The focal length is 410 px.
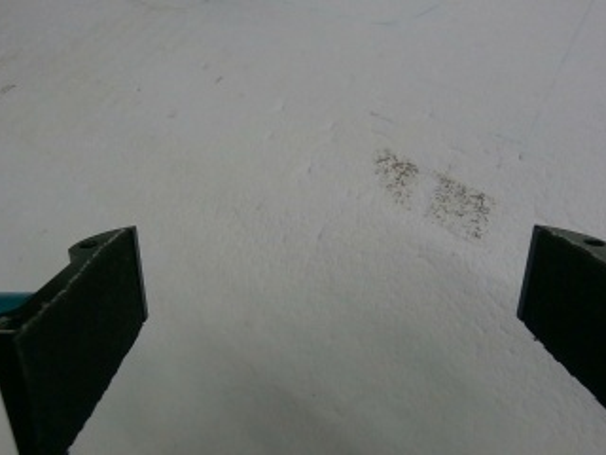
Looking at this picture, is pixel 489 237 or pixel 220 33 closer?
pixel 489 237

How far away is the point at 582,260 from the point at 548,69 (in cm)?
15.3

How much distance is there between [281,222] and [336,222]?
22mm

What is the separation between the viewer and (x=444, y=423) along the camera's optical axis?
0.405 ft

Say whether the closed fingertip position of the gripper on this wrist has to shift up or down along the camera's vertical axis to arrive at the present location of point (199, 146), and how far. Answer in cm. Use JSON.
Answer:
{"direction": "up", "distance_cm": 4.4}

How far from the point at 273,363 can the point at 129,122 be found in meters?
0.142

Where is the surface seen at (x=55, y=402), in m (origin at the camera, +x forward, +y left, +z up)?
(0.062, 0.038, -0.027)

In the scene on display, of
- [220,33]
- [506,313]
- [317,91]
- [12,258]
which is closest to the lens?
[506,313]

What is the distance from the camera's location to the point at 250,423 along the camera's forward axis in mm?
128

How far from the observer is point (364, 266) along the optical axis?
15.2cm

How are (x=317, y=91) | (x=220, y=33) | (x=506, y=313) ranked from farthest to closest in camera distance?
(x=220, y=33), (x=317, y=91), (x=506, y=313)

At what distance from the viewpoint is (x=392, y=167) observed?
0.174 metres

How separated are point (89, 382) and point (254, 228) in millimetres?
99

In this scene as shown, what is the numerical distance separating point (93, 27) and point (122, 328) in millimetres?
247

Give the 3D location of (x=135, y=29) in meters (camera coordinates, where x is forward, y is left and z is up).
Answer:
(0.249, 0.104, 0.122)

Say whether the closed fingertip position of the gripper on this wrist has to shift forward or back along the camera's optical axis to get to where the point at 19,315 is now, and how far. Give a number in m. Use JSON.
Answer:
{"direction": "back", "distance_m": 0.054}

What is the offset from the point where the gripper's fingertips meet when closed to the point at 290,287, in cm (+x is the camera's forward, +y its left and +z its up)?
(3.8, 0.9, -1.5)

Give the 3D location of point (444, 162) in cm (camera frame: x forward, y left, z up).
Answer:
(17.4, -5.9, 2.7)

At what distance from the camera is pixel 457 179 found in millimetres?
168

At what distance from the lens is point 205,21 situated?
0.804 ft

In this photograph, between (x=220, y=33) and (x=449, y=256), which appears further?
(x=220, y=33)

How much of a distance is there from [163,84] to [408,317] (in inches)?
6.78

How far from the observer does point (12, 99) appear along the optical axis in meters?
0.224

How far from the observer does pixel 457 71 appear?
0.201m

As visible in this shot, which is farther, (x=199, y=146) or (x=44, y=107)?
(x=44, y=107)

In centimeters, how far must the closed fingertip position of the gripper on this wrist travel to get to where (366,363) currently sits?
4.6

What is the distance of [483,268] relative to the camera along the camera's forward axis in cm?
14.8
